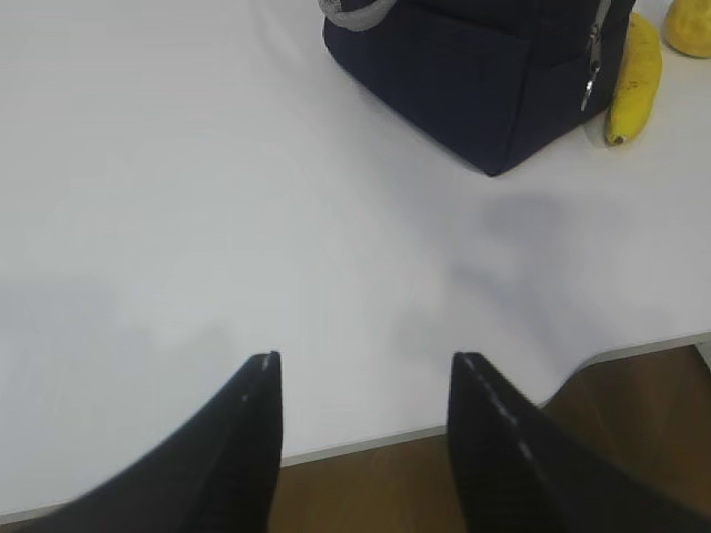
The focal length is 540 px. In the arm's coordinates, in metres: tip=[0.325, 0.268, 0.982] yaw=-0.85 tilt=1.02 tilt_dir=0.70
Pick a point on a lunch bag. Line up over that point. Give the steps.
Lunch bag: pixel (479, 77)
Spot straight below the gripper: below the picture
Offset right in the picture ≈ 0.069 m
Offset up in the picture ≈ 0.221 m
Picture right, in the arm's axes = (cos(yaw), sin(yaw)) = (cos(-0.85), sin(-0.85)) = (0.660, -0.751)
Picture up, in the arm's axes = (-sin(yaw), cos(yaw)) = (0.751, 0.660)
Move = offset right · picture right + offset up · picture up = 0.069 · (0.660, -0.751) + 0.221 · (0.751, 0.660) = (0.212, 0.094) m
Goal = tip + move = (0.325, 0.268) + (0.212, 0.094) = (0.537, 0.362) m
Distance to move = √(0.212² + 0.094²) = 0.232 m
Lined up already (within 0.02 m)? 0.232 ≥ 0.02, so no
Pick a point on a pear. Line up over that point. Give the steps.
Pear: pixel (691, 28)
Spot straight below the gripper: below the picture
Offset right in the picture ≈ 0.248 m
Offset up in the picture ≈ 0.336 m
Picture right, in the arm's axes = (cos(yaw), sin(yaw)) = (cos(-0.85), sin(-0.85)) = (0.660, -0.751)
Picture up, in the arm's axes = (-sin(yaw), cos(yaw)) = (0.751, 0.660)
Move = offset right · picture right + offset up · picture up = 0.248 · (0.660, -0.751) + 0.336 · (0.751, 0.660) = (0.416, 0.036) m
Goal = tip + move = (0.325, 0.268) + (0.416, 0.036) = (0.741, 0.304) m
Distance to move = √(0.416² + 0.036²) = 0.418 m
Lined up already (within 0.02 m)? 0.418 ≥ 0.02, so no
